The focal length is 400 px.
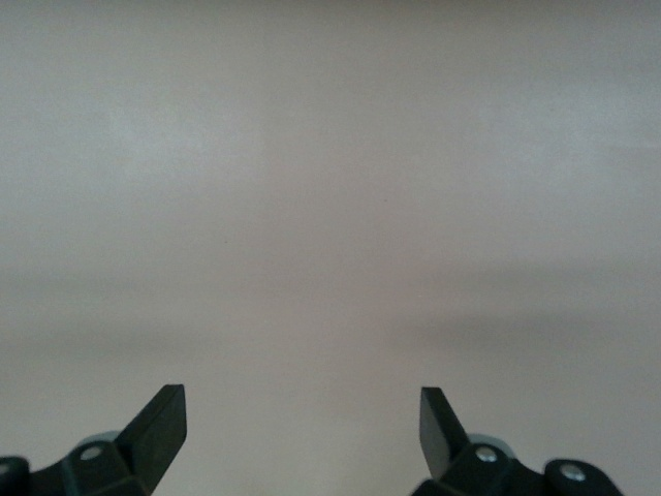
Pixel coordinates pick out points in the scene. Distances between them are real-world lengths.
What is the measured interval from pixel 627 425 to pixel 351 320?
440 millimetres

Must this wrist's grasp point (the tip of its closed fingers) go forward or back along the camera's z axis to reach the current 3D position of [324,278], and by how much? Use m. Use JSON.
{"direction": "forward", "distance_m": 0.397}

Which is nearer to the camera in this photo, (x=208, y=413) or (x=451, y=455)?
(x=451, y=455)

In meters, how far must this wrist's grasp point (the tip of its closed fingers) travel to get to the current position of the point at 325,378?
0.440

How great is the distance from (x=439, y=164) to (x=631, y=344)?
38.1cm

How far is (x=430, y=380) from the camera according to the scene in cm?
58.2

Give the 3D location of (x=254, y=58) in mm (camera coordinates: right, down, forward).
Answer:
(-102, -248, 516)

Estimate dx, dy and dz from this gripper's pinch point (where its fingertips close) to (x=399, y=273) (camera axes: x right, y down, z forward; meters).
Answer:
(0.103, -0.027, 0.394)

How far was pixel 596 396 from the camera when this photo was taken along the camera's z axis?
22.88 inches

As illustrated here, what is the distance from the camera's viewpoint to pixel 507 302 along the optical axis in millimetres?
562

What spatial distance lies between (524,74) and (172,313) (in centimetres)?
57.7

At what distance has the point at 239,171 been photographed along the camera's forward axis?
0.539 m

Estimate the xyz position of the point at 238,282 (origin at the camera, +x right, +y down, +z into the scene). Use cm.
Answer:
(-13.4, 4.6, 56.3)

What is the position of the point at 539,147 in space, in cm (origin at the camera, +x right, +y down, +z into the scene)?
(27.5, -13.6, 52.8)

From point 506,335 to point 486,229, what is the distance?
156 millimetres

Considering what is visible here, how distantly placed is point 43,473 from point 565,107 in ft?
2.015

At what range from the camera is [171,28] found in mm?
512

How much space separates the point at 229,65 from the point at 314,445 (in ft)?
1.816

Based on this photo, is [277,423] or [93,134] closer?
[93,134]

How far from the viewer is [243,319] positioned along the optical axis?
0.572m

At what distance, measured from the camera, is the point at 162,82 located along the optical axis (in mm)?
523

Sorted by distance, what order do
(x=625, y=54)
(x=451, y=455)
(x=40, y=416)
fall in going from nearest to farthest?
(x=451, y=455) → (x=625, y=54) → (x=40, y=416)

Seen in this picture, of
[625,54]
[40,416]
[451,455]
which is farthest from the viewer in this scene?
[40,416]

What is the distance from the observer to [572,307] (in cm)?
56.1

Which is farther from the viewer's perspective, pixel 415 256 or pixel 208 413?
pixel 208 413

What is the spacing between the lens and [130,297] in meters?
0.569

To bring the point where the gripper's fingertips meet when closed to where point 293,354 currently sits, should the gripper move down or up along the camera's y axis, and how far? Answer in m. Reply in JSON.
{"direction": "down", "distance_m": 0.093}
